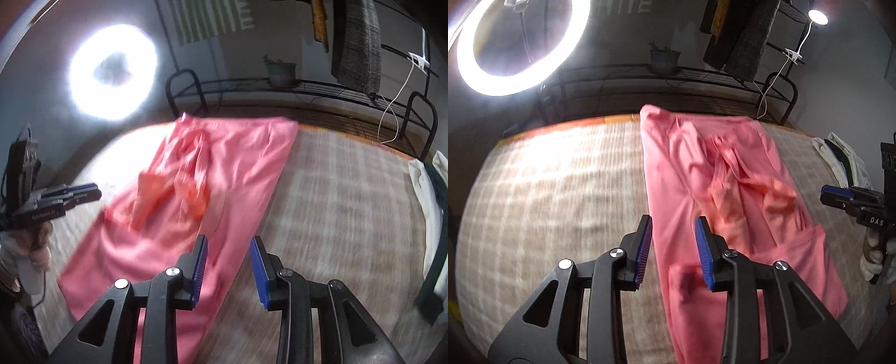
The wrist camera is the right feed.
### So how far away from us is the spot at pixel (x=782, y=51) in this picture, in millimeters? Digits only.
586

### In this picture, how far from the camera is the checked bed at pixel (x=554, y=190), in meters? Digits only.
0.17

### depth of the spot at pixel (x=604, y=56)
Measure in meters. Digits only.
0.86

